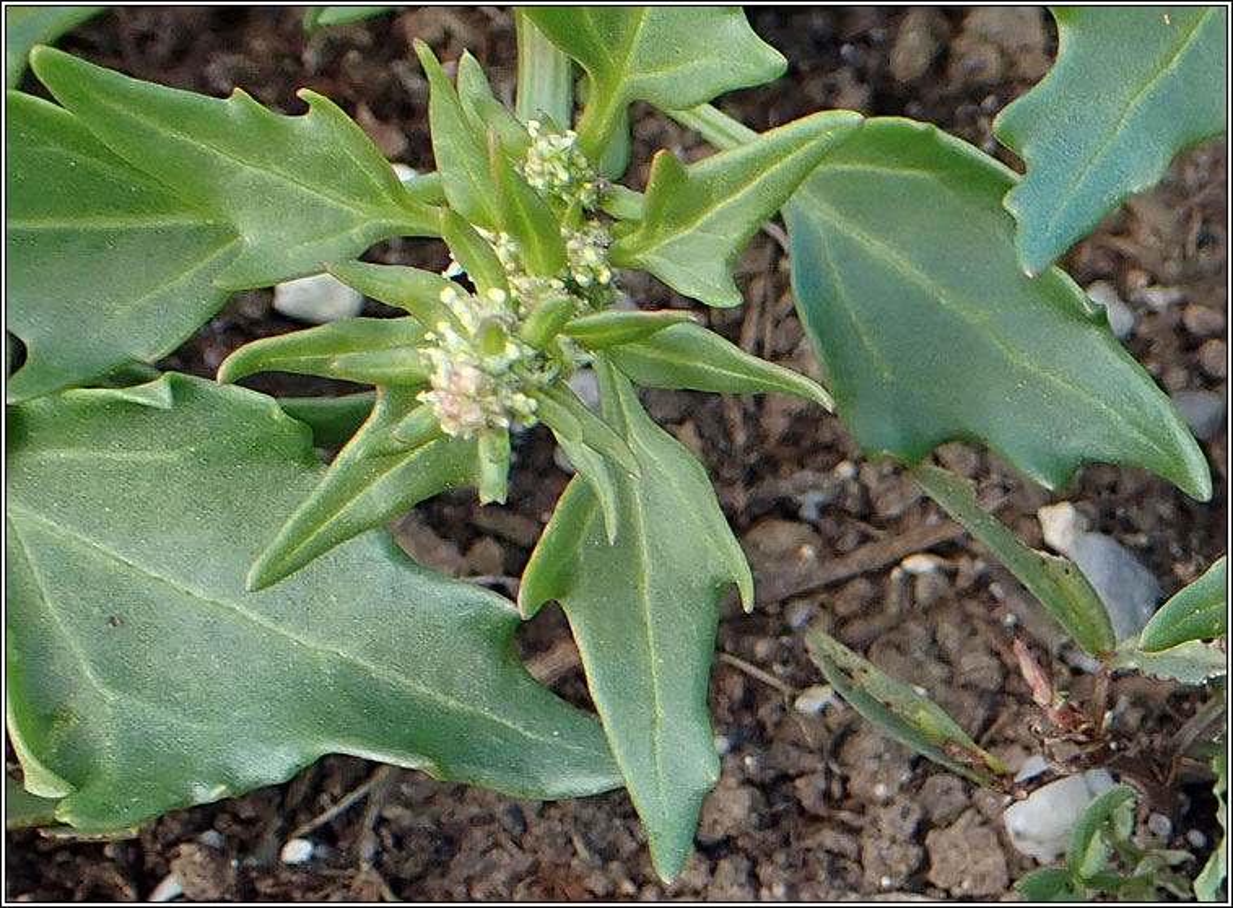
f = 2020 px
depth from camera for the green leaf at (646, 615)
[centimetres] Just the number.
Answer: 14.9
